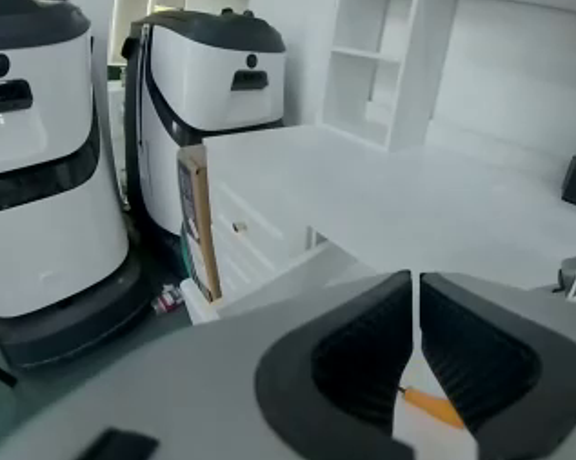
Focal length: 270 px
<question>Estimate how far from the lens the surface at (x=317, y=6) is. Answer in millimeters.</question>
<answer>Around 923 mm.</answer>
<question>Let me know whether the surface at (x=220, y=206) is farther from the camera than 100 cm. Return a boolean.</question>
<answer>False</answer>
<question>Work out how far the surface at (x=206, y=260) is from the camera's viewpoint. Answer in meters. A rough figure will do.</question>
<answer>Roughly 0.90 m.</answer>
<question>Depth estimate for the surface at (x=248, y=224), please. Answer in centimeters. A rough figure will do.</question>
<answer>The camera is 61 cm from the surface at (x=248, y=224).</answer>
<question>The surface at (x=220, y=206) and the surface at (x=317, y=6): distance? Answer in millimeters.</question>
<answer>It's about 909 mm.</answer>
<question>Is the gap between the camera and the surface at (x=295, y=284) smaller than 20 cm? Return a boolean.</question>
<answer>False</answer>
